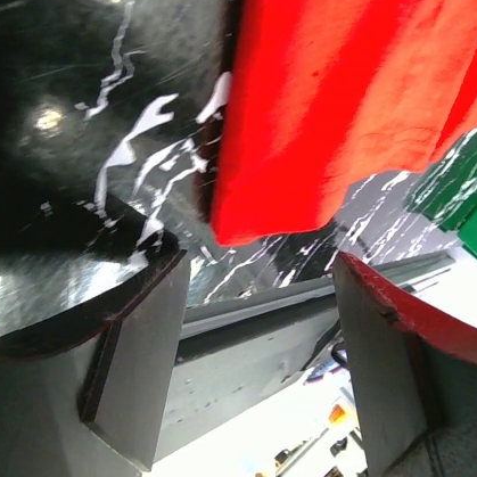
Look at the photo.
Query: Looking at the image, does the red cloth seen at (388, 41) sit to the right of the end effector?
Result: Yes.
Query: From this vantage point, how far off is the red cloth seen at (388, 41)?
Result: 0.128 meters.
